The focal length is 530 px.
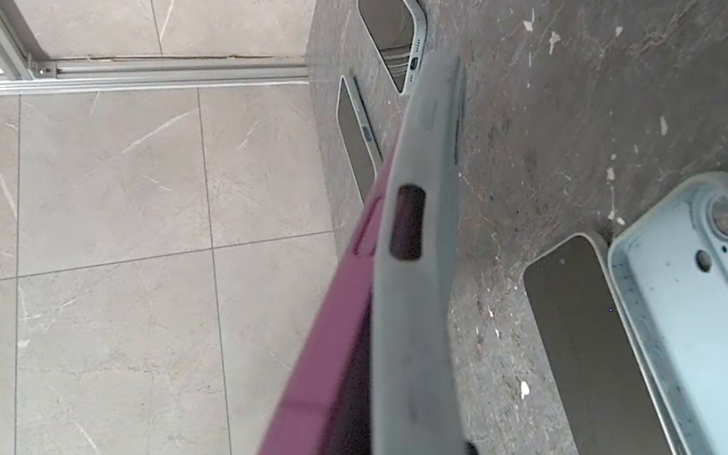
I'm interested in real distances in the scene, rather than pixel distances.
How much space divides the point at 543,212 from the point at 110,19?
73.9cm

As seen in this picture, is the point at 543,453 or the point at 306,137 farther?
the point at 306,137

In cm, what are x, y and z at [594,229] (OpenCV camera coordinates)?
(11.2, 0.1, 24.6)

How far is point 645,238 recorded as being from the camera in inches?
8.38

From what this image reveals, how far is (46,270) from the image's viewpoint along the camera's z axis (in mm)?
825

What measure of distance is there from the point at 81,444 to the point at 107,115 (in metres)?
0.448

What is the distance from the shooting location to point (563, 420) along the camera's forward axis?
0.297 m

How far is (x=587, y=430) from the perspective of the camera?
262mm

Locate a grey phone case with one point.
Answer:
(416, 344)

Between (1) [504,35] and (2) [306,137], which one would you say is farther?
(2) [306,137]

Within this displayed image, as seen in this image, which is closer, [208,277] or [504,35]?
[504,35]

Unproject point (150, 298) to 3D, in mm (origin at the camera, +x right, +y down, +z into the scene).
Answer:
(-306, 90, 843)

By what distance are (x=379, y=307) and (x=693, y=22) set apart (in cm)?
17.4

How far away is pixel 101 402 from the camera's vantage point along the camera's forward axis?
802mm

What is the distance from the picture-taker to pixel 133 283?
0.844 metres

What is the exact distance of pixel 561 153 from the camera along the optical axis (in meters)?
0.262

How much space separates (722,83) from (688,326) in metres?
0.089

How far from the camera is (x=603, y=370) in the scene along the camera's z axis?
0.795ft
